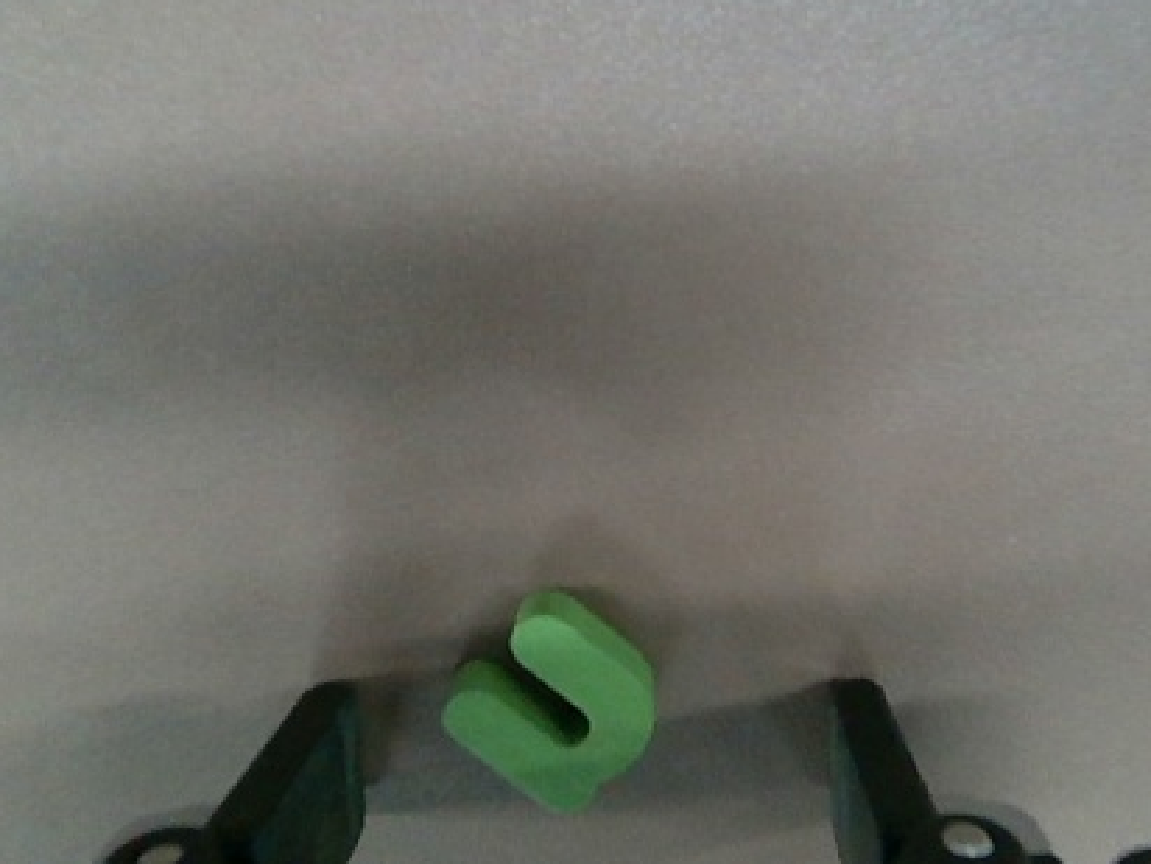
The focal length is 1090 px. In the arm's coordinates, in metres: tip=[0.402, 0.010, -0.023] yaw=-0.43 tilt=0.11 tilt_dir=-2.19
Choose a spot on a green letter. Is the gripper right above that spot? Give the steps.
Green letter: pixel (610, 714)
Spot straight below the gripper: (594, 722)
Error right in the picture ≈ 0.005 m
Error up in the picture ≈ 0.014 m
Picture right, in the arm's axes = (cos(yaw), sin(yaw)) = (cos(-0.43), sin(-0.43)) = (0.909, -0.417)
Picture up, in the arm's axes = (-sin(yaw), cos(yaw)) = (0.417, 0.909)
Move = error right * picture right + error up * picture up = 0.005 * (0.909, -0.417) + 0.014 * (0.417, 0.909) = (0.010, 0.011) m
New position = tip + move = (0.402, 0.010) + (0.010, 0.011) = (0.412, 0.021) m
Distance to move = sqrt(0.010^2 + 0.011^2) = 0.015 m
Lined up (within 0.02 m)? 0.015 < 0.02, so yes
